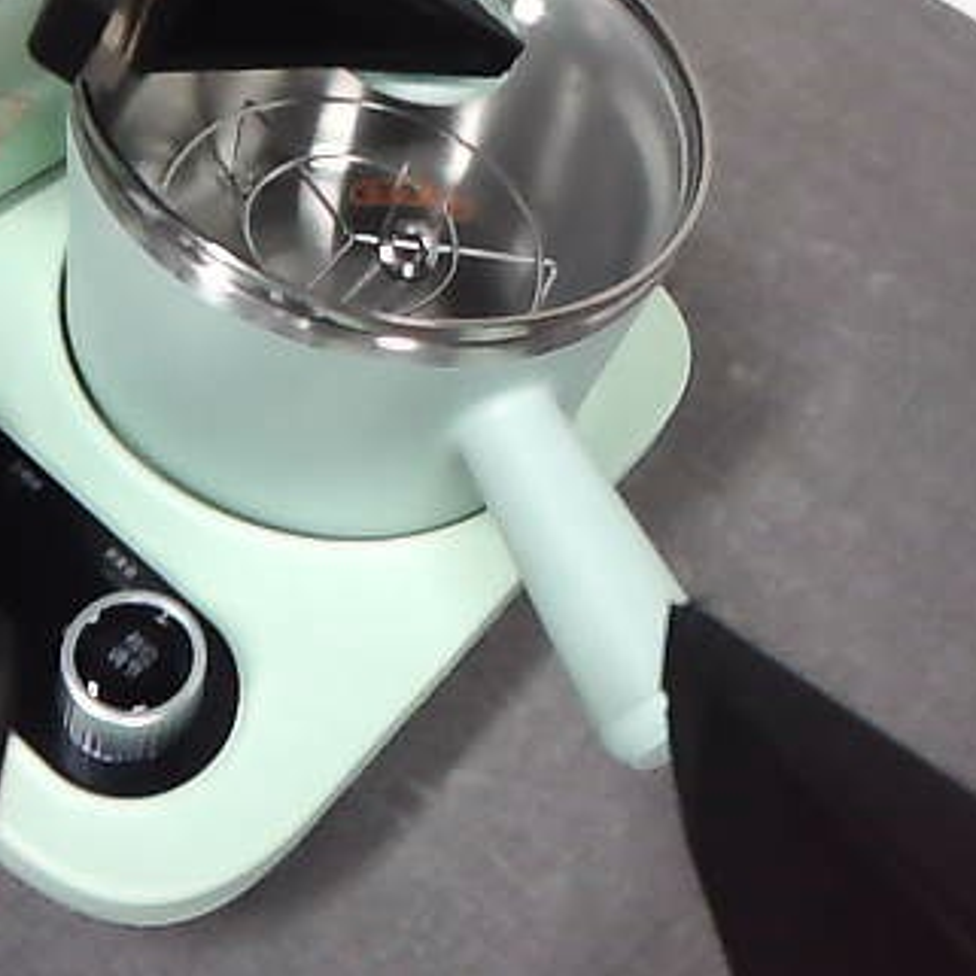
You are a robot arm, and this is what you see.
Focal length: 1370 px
what's the forward distance to the steamer @ (256, 393) from the fingertips along the tool axis
(Unit: meters)
Answer:
0.181 m.
To grab the steamer @ (256, 393), do I steer left or right?
Answer:
Left.
